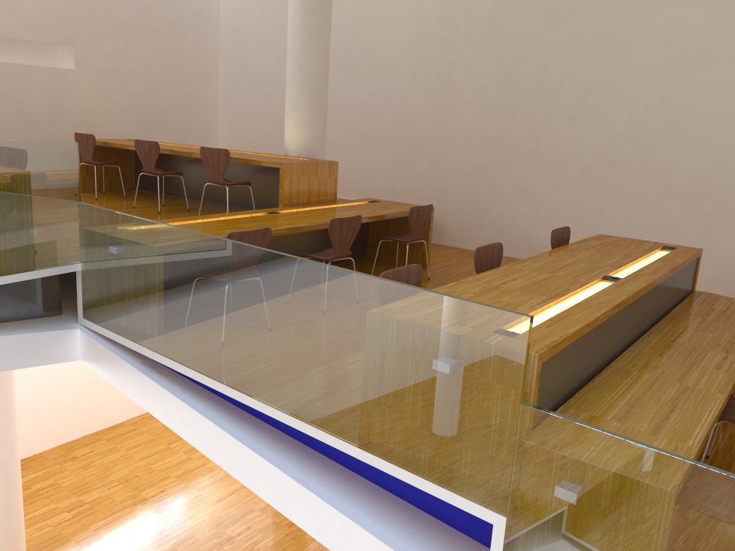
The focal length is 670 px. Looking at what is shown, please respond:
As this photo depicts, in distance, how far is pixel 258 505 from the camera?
24.0 ft

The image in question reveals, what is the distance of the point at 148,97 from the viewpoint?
8.74 m

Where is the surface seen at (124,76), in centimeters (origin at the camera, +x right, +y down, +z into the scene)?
(-306, -250, 839)

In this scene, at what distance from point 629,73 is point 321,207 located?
3.21m

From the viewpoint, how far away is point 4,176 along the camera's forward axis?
3.81 metres

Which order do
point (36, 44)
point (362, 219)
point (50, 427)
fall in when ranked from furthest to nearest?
point (50, 427)
point (36, 44)
point (362, 219)

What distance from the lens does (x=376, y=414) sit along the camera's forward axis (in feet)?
9.24

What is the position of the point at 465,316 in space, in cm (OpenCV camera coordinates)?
(36, 15, 246)

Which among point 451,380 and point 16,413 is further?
point 16,413

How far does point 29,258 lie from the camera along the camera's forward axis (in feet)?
13.2

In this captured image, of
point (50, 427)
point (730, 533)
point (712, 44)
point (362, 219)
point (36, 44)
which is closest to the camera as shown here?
point (730, 533)

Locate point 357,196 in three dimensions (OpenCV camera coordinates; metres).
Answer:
(-0.12, -1.00, 8.49)

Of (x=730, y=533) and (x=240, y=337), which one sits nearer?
(x=730, y=533)

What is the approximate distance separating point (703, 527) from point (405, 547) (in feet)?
4.02

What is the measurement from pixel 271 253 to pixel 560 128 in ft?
15.3

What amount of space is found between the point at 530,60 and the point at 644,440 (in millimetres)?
5297

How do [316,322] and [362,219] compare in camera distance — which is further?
[362,219]

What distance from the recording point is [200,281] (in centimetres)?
350

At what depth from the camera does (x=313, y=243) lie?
6188 millimetres

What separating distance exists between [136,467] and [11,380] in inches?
104

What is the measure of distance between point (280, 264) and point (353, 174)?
18.2 ft

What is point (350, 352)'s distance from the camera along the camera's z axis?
287 centimetres

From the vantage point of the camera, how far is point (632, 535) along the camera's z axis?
2.16m
